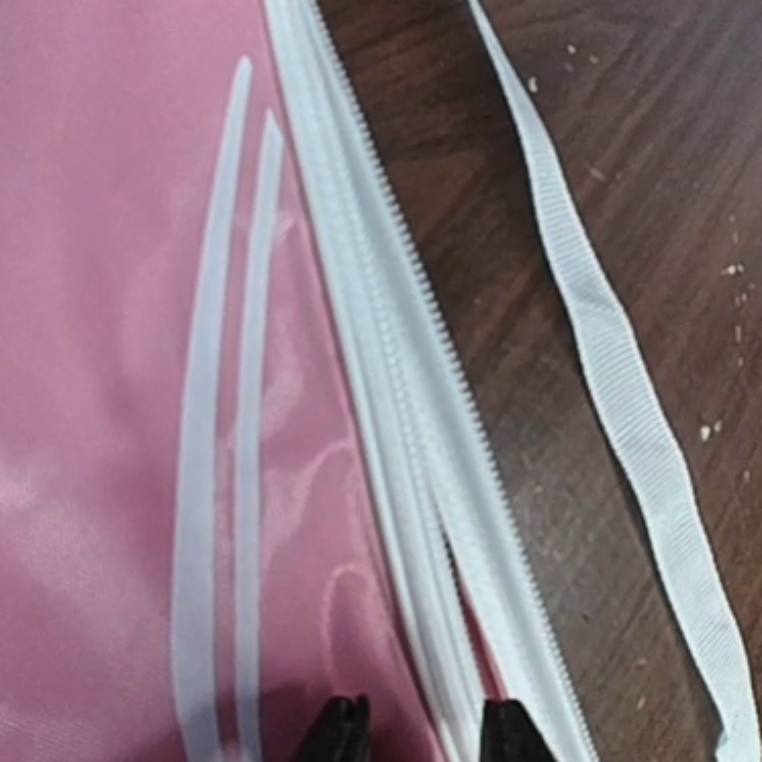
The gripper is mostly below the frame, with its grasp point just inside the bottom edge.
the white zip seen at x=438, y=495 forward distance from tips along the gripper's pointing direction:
0.03 metres
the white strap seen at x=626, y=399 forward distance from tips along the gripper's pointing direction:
0.06 metres
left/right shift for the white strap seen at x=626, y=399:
0.04 metres to the right
